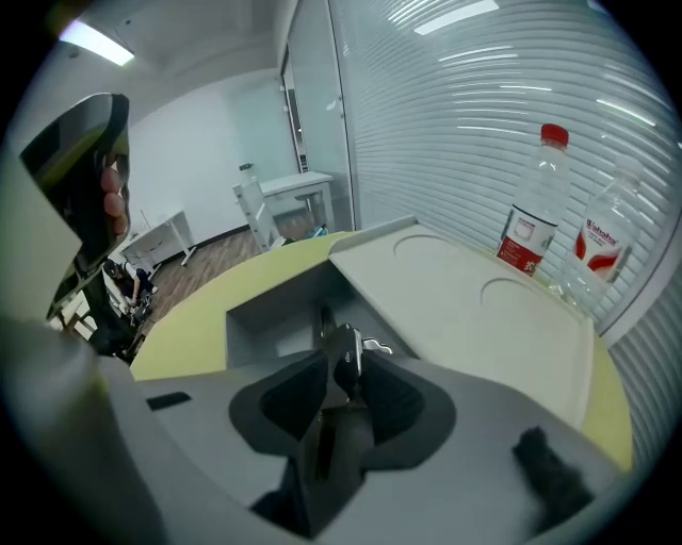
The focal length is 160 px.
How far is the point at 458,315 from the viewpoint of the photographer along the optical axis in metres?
0.102

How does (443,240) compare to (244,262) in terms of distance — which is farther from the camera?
(244,262)

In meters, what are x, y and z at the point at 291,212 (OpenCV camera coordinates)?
(-0.871, -0.977, 2.515)

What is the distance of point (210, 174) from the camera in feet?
5.998

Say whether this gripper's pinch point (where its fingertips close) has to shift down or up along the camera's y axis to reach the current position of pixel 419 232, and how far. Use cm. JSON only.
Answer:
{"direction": "up", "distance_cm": 10.3}

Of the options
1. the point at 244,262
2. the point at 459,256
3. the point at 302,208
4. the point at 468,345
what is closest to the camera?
the point at 468,345

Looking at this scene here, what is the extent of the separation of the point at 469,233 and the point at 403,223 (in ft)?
1.025

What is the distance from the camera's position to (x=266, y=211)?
74.5 cm

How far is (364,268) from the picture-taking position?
155 millimetres

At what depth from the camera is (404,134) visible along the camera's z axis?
41.8cm

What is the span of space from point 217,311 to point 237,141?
2853 mm

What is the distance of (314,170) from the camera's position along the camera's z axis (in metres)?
1.441

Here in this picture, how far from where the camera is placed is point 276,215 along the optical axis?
2.448 m

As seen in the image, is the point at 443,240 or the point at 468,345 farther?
the point at 443,240

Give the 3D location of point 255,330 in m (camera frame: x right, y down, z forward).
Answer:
(-0.109, 0.073, 0.176)

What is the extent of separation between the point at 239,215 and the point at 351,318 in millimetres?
2991

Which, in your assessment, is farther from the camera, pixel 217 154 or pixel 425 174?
pixel 217 154

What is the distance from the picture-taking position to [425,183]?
1.448ft

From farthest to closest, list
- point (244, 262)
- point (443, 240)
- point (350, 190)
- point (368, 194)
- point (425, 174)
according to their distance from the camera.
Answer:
point (350, 190)
point (368, 194)
point (425, 174)
point (244, 262)
point (443, 240)

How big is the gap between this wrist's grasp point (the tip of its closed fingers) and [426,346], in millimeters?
62

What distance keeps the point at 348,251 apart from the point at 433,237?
0.107m

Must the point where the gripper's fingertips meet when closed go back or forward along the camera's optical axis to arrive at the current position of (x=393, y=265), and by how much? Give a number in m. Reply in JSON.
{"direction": "forward", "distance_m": 0.047}

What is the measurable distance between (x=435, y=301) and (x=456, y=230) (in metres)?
0.416

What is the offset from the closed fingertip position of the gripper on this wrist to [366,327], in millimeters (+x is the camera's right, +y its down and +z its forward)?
(32, 10, 68)

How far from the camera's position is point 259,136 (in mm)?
1818

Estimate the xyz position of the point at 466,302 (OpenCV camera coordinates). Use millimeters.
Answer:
(97, 25, 109)

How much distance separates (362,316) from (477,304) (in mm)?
119
